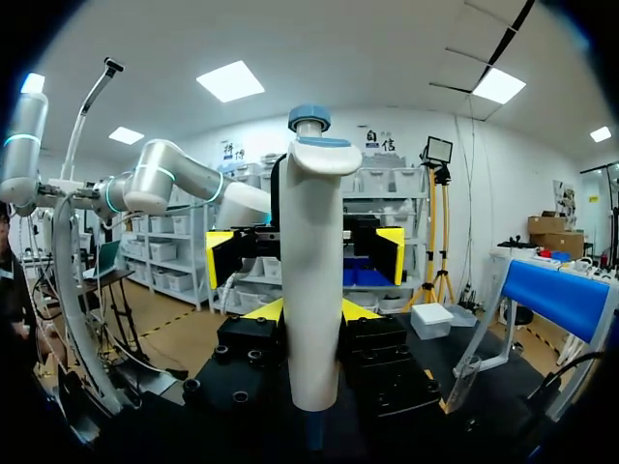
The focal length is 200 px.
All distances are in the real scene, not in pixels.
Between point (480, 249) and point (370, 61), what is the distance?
256.6cm

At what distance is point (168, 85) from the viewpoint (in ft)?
4.727

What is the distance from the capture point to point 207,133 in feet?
9.064

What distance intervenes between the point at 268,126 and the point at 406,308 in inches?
109.07

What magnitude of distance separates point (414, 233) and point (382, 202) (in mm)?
506

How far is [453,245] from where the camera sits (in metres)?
2.078

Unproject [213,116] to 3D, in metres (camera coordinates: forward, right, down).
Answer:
(2.391, -1.458, -1.586)

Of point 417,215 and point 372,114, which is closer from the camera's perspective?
point 417,215

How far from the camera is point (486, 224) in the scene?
1.984m

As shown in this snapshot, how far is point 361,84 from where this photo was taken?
183.7 centimetres

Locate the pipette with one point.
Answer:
[309, 291]

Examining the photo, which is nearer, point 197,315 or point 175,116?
point 197,315

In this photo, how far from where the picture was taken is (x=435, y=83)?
5.048ft

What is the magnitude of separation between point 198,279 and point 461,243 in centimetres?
343.9

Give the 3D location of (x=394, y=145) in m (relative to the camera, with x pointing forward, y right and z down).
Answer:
(2.227, 0.982, -0.984)

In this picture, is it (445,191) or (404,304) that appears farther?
(404,304)

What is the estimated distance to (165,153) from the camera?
0.396m

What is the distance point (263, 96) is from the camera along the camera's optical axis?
206.8 centimetres
